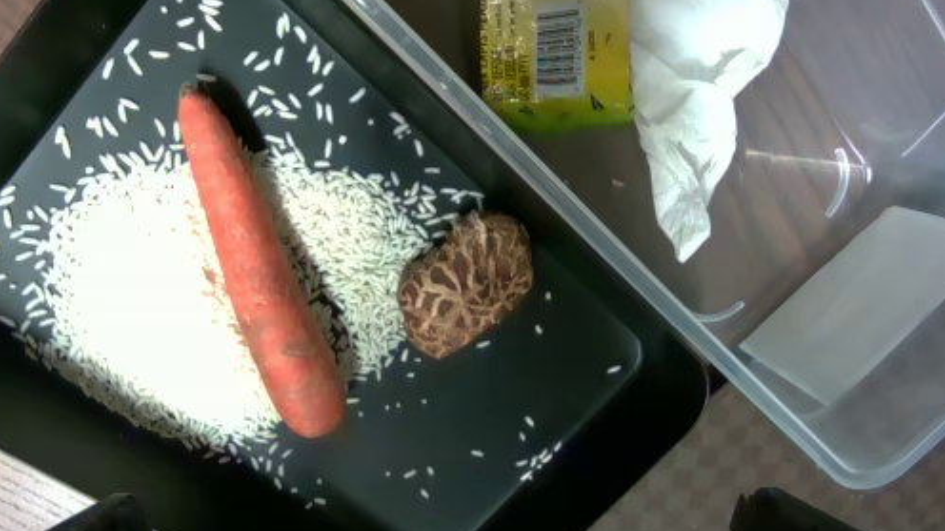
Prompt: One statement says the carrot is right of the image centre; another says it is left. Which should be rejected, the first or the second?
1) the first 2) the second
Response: 1

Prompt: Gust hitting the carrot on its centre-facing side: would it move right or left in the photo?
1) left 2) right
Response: 1

